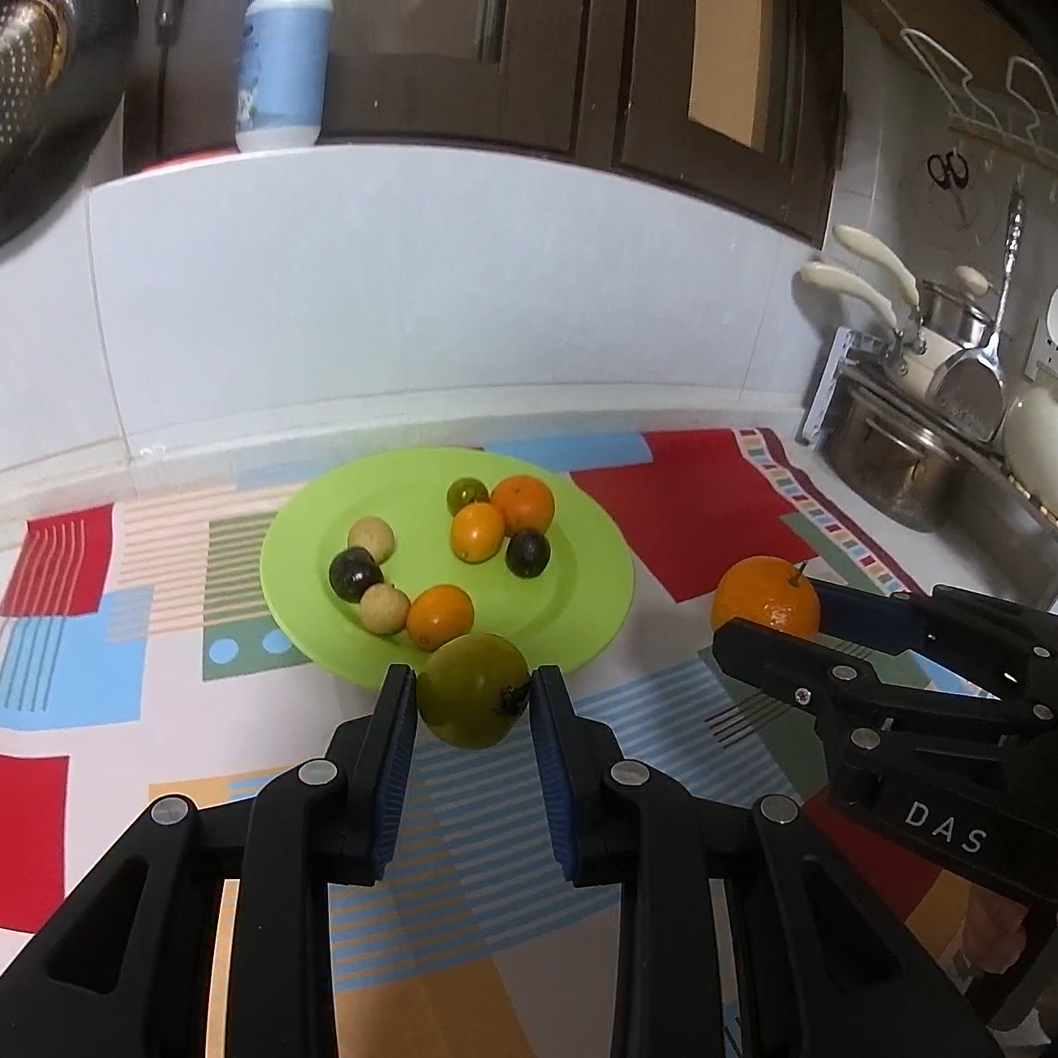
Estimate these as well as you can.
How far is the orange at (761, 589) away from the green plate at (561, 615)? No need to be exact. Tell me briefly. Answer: Estimated: 13 cm.
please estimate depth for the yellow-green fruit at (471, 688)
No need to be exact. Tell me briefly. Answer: 11 cm.
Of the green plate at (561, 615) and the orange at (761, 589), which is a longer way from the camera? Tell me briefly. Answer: The farther one is the green plate.
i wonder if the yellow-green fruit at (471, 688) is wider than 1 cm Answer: Yes
